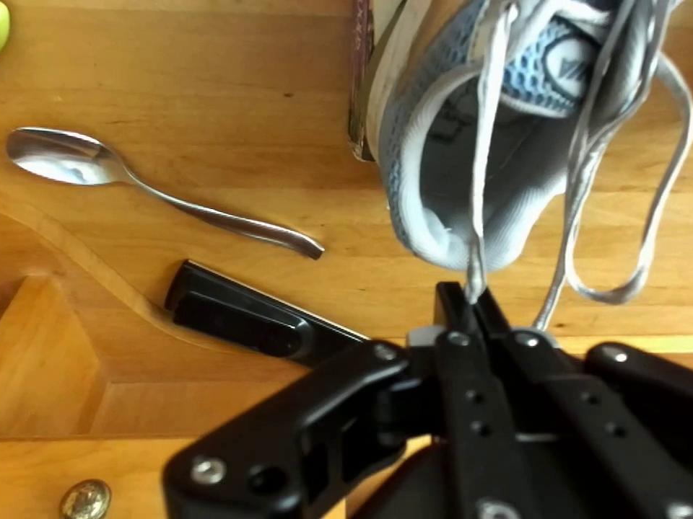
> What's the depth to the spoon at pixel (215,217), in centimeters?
The camera is 37.4 centimetres from the spoon at pixel (215,217).
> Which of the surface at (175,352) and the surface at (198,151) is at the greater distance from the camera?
The surface at (175,352) is more distant.
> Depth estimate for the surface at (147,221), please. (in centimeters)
38.2 centimetres.
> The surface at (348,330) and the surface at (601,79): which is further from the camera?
That's the surface at (348,330).
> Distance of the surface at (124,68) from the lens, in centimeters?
It's about 30.6 centimetres away.
